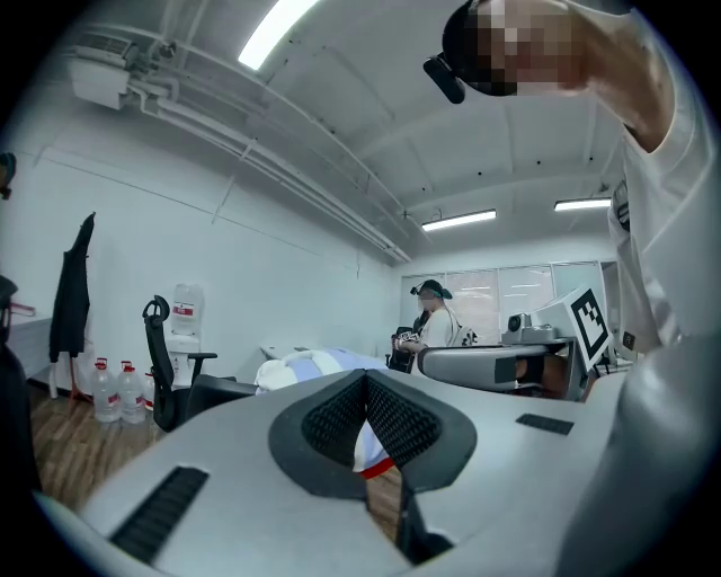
> Find the depth of the garment at (x=299, y=366).
0.16 m
> Pixel (x=446, y=267): how much farther than pixel (x=343, y=364)?
3.06 m
> Does the camera see pixel (x=448, y=277) at a greater distance than pixel (x=311, y=230)? True or false?
true
